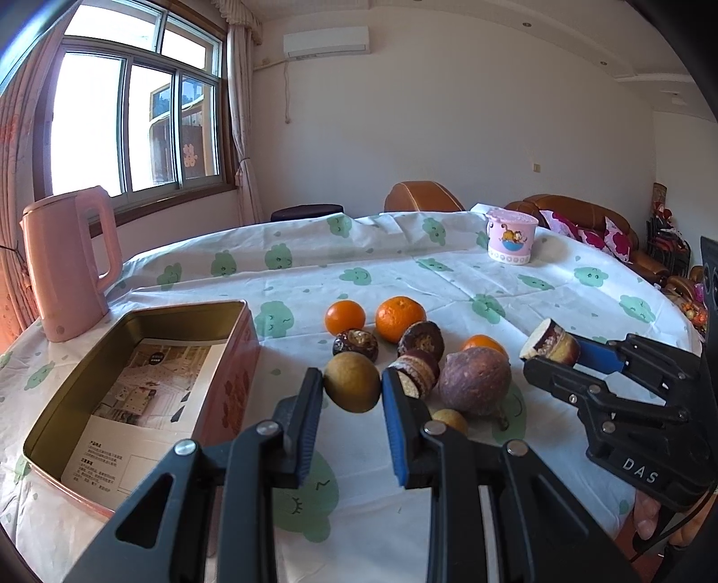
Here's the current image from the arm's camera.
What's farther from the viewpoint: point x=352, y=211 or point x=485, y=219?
Point x=352, y=211.
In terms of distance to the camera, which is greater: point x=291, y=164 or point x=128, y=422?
Point x=291, y=164.
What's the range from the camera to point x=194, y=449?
~0.06m.
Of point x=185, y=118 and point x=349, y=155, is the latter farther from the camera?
Yes.
